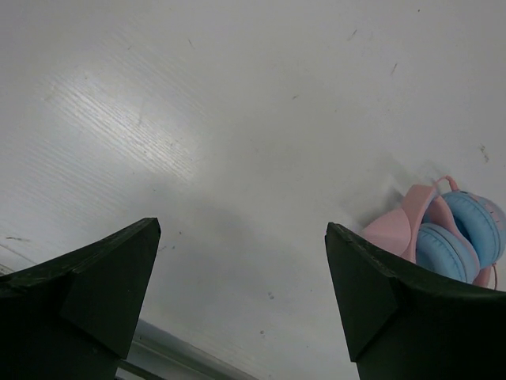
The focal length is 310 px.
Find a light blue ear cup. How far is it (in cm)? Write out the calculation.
Location: (441, 253)
Edges: (417, 241), (475, 264)
Apparent size = √((475 − 417)² + (264 − 241)²) = 62 px
Physical size ≈ 6.0 cm
Distance from the camera = focal length × physical size / apparent size = 310 × 6.0 / 62 = 30.0 cm
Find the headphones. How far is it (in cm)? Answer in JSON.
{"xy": [451, 233], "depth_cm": 31.7}
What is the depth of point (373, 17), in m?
0.35
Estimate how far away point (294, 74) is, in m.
0.33
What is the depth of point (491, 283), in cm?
42.1
